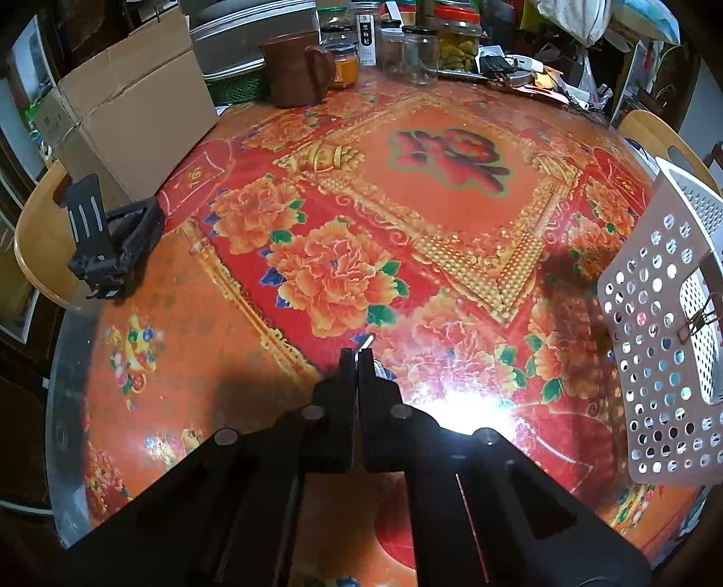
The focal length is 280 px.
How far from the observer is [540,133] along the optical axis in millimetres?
305

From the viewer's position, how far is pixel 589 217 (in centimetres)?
22.0

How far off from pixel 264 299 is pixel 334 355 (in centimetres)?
6.9

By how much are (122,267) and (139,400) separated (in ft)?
0.375

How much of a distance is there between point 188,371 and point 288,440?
15.3cm

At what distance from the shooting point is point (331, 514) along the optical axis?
4.93 inches

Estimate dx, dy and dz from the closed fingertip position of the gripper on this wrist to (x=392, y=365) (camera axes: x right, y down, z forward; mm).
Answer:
(24, 16, 41)

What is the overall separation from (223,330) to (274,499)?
165 mm

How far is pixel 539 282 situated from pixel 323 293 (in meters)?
0.173

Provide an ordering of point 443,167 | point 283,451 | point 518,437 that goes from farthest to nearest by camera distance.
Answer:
point 443,167 → point 518,437 → point 283,451

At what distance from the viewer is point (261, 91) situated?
387 mm

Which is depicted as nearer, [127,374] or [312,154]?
[127,374]

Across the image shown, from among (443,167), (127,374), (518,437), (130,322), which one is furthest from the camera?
(443,167)

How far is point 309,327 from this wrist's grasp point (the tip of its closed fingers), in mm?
66

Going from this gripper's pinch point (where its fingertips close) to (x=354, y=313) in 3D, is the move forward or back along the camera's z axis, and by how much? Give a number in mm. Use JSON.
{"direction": "forward", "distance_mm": 61}

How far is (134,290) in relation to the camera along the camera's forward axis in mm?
215

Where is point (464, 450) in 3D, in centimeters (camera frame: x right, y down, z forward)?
(3.2, 4.8, 6.6)

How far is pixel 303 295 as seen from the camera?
0.658 feet

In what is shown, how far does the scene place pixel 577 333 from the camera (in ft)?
0.541

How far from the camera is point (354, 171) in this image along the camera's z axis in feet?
0.866

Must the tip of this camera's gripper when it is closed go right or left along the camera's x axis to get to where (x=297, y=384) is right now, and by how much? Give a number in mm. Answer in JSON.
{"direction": "left", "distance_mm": 36}

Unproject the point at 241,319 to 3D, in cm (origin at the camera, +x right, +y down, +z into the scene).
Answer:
(-8.4, 2.5, 19.4)

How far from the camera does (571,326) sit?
0.169 metres

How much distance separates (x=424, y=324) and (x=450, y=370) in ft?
0.119

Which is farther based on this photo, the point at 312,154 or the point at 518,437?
the point at 312,154

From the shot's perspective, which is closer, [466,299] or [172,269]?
[466,299]

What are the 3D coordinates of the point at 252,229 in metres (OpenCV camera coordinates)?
(-0.092, -0.051, 0.236)
